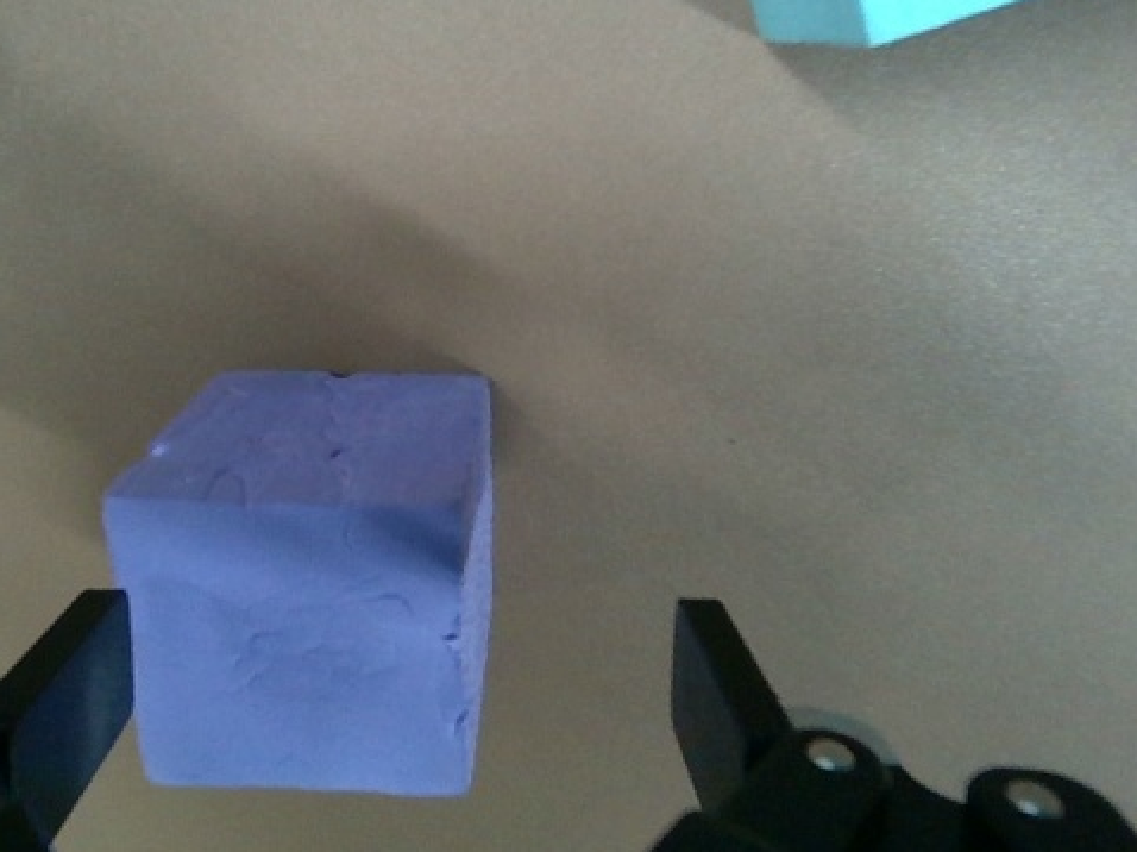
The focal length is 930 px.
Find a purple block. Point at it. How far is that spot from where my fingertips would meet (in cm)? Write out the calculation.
Where the fingertips would meet: at (404, 644), depth ≈ 16.4 cm
Purple block: at (298, 534), depth ≈ 15.0 cm
Ahead = object depth - fingertip depth = 15.0 - 16.4 = -1.4 cm
Right of the fingertips ≈ -1.6 cm
Down from the fingertips ≈ -2.3 cm
Total distance = √(ahead² + right² + down²) = √((-1.4)² + (-1.6)² + (-2.3)²) = 3.1 cm
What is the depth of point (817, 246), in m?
0.190
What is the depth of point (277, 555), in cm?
15.2
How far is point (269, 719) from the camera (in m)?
0.162
